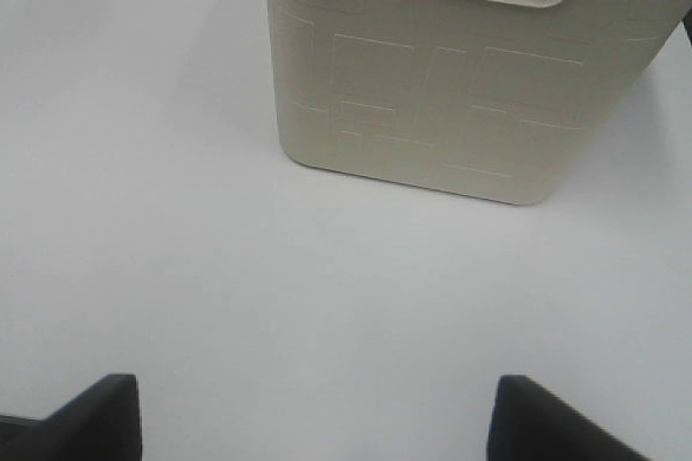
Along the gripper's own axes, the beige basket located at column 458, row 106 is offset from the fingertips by 4.0 inches to the right, 1.1 inches up and 11.9 inches forward.
